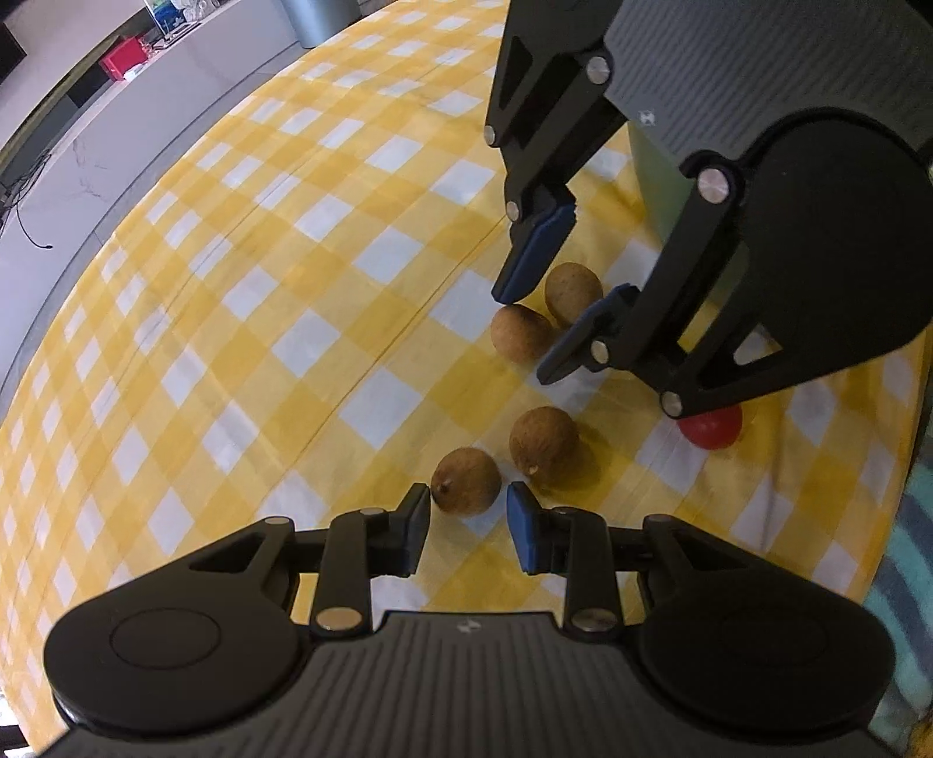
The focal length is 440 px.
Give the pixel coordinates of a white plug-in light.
There isn't a white plug-in light in this view.
How far away from the viewer does the checked table at column 263, row 292 sit? Reply in plain English.
From the lens, the checked table at column 263, row 292 is about 8.7 inches away.
Check whether the camera can see a brown fruit. Reply YES or NO.
YES
